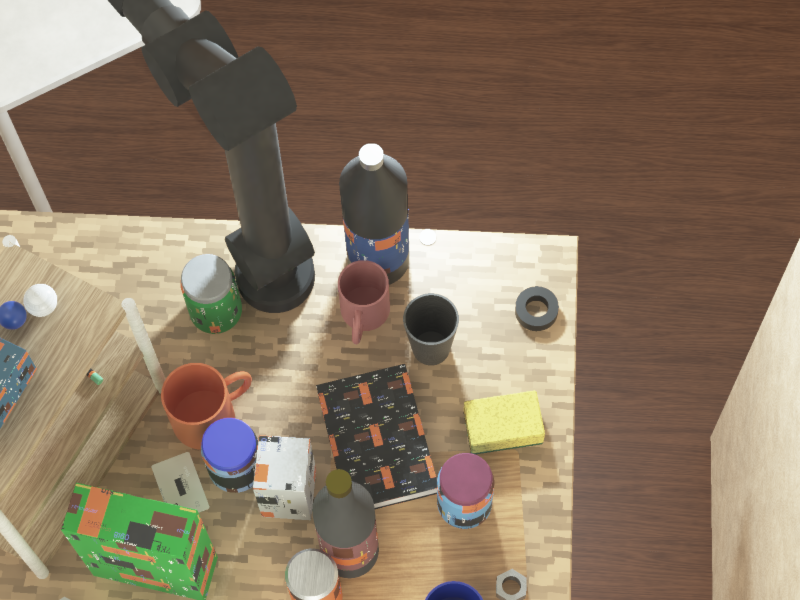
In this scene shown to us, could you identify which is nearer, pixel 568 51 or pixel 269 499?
pixel 269 499

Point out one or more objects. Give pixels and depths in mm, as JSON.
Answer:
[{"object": "box", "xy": [140, 541], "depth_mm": 2089}]

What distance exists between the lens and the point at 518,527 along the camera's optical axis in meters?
2.315

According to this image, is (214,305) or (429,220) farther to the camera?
(429,220)

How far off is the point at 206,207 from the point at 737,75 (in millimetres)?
1108

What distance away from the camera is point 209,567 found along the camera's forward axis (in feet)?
7.418

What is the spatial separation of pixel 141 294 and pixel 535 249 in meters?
0.557

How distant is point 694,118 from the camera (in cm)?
353.2

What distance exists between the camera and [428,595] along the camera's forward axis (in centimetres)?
220.3

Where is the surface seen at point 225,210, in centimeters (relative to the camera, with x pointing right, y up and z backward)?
(-34.5, 17.7, -346.9)

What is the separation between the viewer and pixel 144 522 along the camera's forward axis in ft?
6.883

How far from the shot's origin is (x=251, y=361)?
2414mm

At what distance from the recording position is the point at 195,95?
1.967 m

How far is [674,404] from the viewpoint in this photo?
3.292 m

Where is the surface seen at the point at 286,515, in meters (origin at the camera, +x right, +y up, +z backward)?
(-0.149, -0.284, -2.310)

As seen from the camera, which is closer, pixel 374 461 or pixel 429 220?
pixel 374 461

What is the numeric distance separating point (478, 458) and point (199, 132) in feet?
4.920

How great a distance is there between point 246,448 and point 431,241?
1.401 feet
